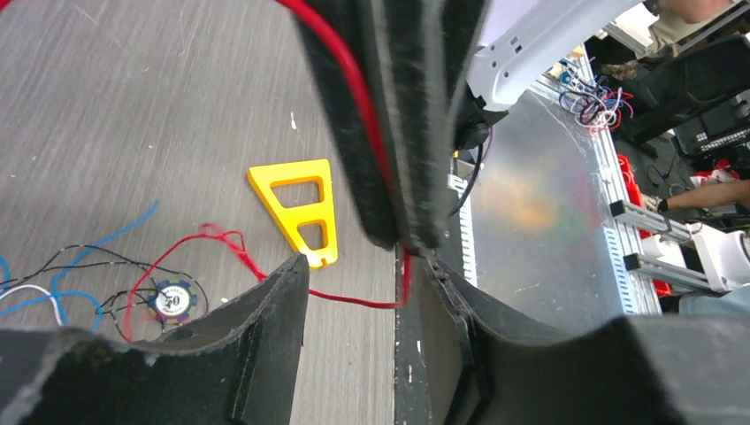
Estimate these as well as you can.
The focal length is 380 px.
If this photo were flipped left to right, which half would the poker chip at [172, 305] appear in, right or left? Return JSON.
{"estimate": "right"}
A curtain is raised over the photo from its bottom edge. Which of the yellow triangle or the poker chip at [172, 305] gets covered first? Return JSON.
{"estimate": "the poker chip"}
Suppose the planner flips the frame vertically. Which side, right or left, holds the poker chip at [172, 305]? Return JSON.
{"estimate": "left"}
